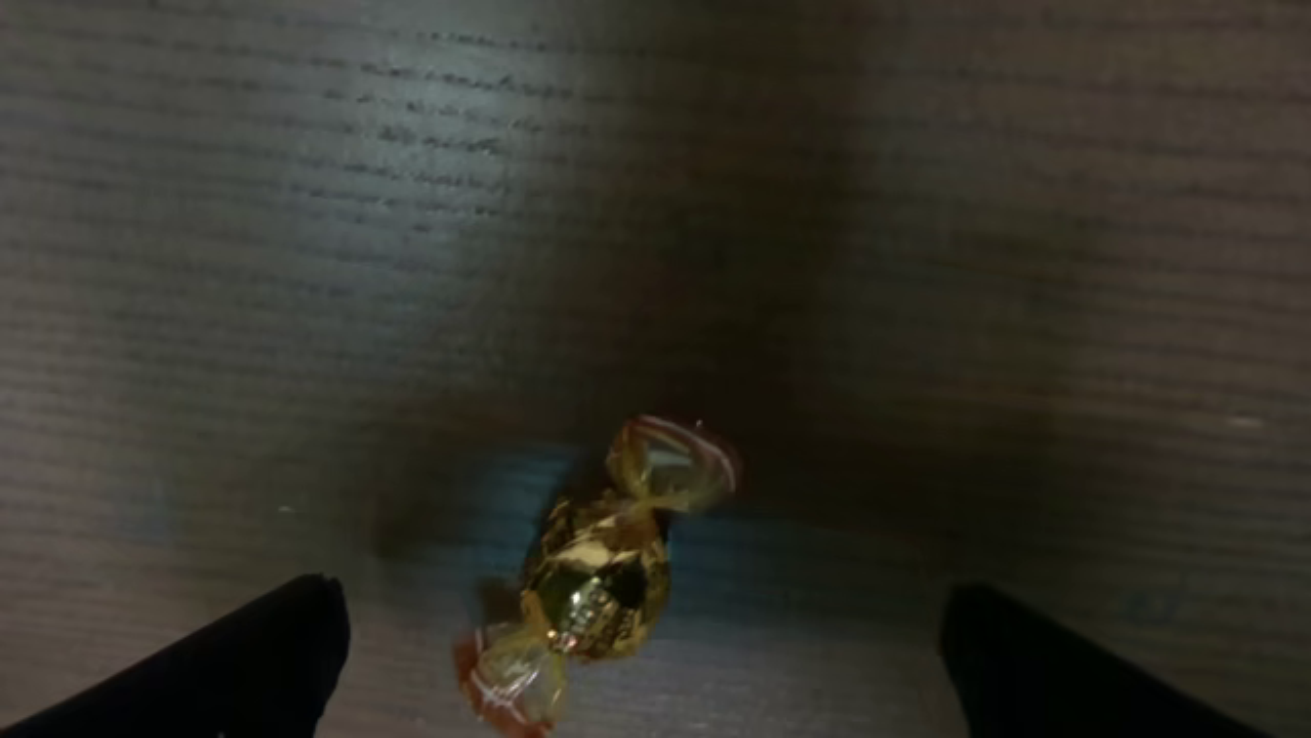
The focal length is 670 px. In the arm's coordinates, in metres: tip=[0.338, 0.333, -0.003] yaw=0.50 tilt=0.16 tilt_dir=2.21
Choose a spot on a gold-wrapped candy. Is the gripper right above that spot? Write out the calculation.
Gold-wrapped candy: at (595, 595)
Spot straight below the gripper: (653, 581)
Offset right in the picture ~ -0.008 m
Offset up in the picture ~ 0.001 m
Picture right, in the arm's axes = (cos(yaw), sin(yaw)) = (cos(0.50), sin(0.50)) = (0.878, 0.479)
Picture up, in the arm's axes = (-sin(yaw), cos(yaw)) = (-0.479, 0.878)
Move = offset right * picture right + offset up * picture up = -0.008 * (0.878, 0.479) + 0.001 * (-0.479, 0.878) = (-0.008, -0.003) m
Target = tip + move = (0.338, 0.333) + (-0.008, -0.003) = (0.330, 0.330) m
Length of the move = sqrt((-0.008)**2 + (-0.003)**2) = 0.009 m
Lined up (within 0.02 m)? 0.009 < 0.02, so yes
